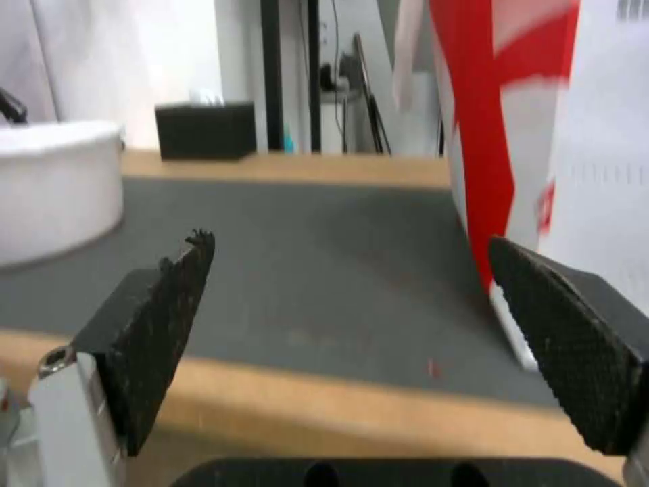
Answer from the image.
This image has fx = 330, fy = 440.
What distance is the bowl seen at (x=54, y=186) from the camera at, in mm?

350 mm, roughly.

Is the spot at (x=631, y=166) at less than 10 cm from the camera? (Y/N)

N

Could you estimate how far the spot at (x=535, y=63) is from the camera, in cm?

Depth: 19.6 cm.

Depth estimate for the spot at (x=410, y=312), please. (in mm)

Roughly 292 mm.

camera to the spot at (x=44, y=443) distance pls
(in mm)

59 mm from the camera.

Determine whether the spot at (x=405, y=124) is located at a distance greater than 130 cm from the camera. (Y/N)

Y

